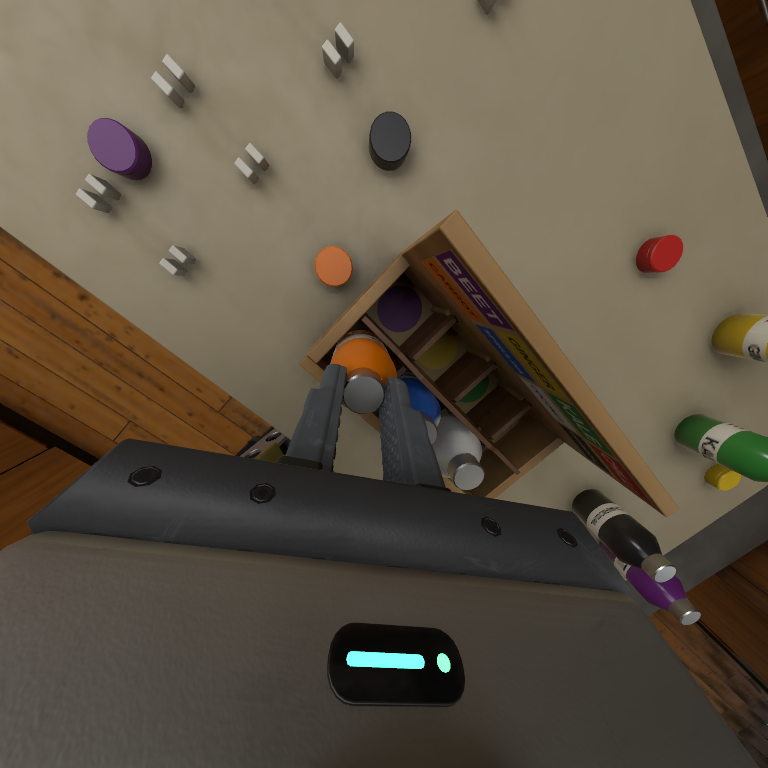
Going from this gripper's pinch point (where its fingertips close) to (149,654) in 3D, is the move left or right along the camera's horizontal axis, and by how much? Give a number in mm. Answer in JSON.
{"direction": "left", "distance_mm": 16}

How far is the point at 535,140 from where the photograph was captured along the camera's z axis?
21.5 centimetres

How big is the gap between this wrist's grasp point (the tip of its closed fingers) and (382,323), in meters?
0.10

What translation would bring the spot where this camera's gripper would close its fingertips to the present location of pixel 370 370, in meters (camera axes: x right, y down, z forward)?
(0.004, -0.009, -0.005)

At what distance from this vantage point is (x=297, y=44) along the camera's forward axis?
7.25 inches

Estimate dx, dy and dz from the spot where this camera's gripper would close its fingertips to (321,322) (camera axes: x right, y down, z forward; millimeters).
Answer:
(-44, -56, 91)

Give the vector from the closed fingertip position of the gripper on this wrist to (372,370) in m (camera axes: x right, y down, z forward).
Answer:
(0.005, -0.009, -0.002)

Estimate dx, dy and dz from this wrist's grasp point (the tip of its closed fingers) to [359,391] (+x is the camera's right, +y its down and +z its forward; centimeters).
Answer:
(-0.1, 0.2, -1.1)

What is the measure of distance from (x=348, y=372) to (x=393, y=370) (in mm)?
29

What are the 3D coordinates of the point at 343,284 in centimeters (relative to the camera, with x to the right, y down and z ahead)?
(-3.2, -8.0, 22.2)

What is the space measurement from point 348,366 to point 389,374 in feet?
0.08

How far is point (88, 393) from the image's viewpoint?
3.511 feet

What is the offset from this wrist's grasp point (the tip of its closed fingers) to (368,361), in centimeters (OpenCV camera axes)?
(0.3, -1.4, 0.1)

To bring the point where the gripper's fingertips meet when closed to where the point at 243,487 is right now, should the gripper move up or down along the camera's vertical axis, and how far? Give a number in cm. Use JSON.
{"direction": "down", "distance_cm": 1.9}

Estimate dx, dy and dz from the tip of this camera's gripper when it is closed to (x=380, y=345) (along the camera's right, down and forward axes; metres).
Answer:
(0.009, -0.027, 0.028)

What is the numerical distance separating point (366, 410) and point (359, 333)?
0.08 meters

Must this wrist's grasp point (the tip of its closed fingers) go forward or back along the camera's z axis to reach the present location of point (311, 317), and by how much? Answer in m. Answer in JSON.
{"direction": "forward", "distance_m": 0.089}

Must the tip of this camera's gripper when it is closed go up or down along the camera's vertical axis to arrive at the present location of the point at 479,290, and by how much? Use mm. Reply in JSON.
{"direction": "up", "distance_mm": 41}

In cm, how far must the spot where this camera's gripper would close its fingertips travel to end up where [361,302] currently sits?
6.8

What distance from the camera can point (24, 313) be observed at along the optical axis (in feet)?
3.15
